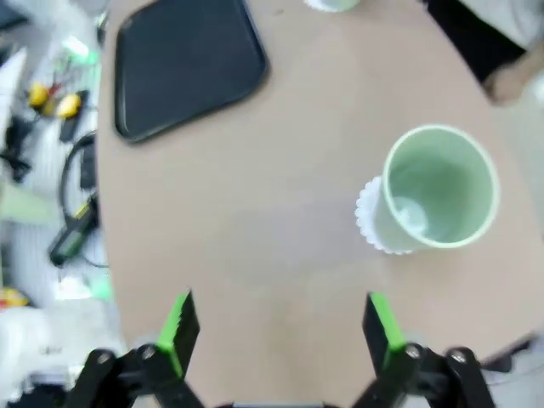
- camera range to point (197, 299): 14.6 inches
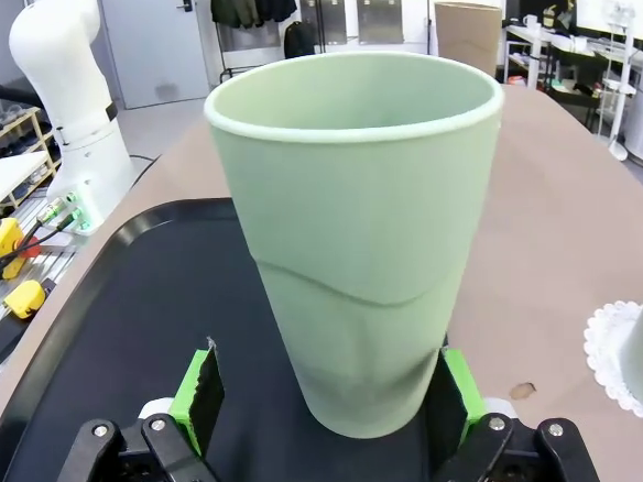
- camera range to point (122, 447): 3.3 inches
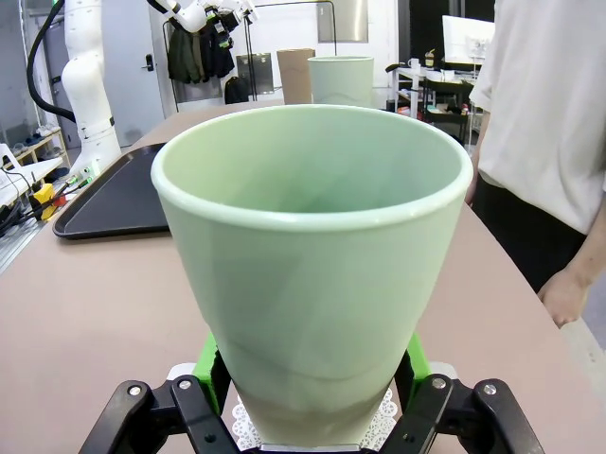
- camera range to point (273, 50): 144.1 inches
